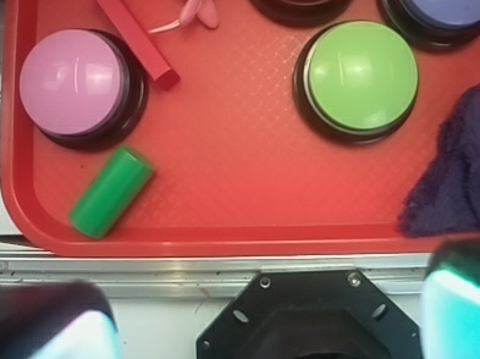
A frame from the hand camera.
<question>The small dark green cylinder seen at <112, 191> would fall on which page of a book spread, left or right, if the image is printed as-is?</question>
<answer>Left</answer>
<question>To push the green button seen at <363, 77> away from the small dark green cylinder seen at <112, 191>, should I put my hand on the right or left side of the green button seen at <363, 77>, as seen from the camera?</question>
<answer>Left</answer>
<question>Listing them left to right as the camera sees them, which should I name first, the green button seen at <363, 77> or the red block seen at <131, 28>?</question>
<answer>The red block</answer>
